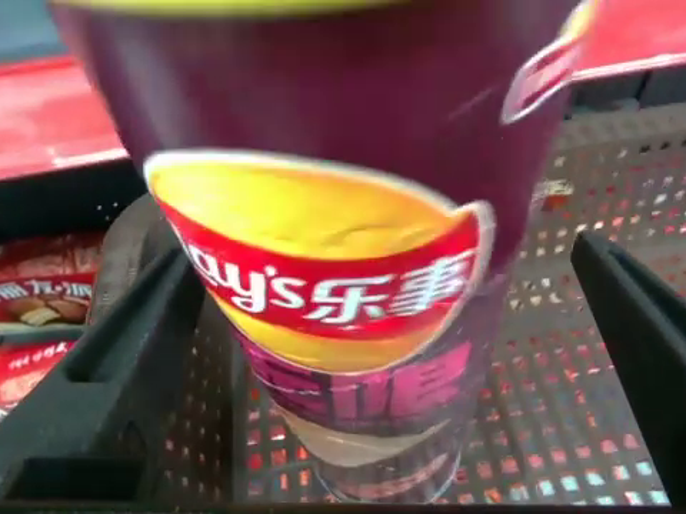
Input: The surface at (602, 142) closer than the surface at (428, 421)?
Output: No.
Input: Depth to the surface at (398, 430), please. I need it in mm. No need to be exact. Don't use digits.
Output: One hundred five millimetres.
Input: What is the depth value of the surface at (613, 304)? I need it in mm. No need to be exact. Don't use digits.
Output: One hundred one millimetres.
Input: Depth of the surface at (265, 294) from the viewer? I need it in mm. No need to be exact. Don't use digits.
Output: Sixty-seven millimetres.
Input: Where along the depth axis is the surface at (233, 296), counting from the camera? I need it in mm. No need to be exact. Don't use digits.
Output: Seventy-one millimetres.
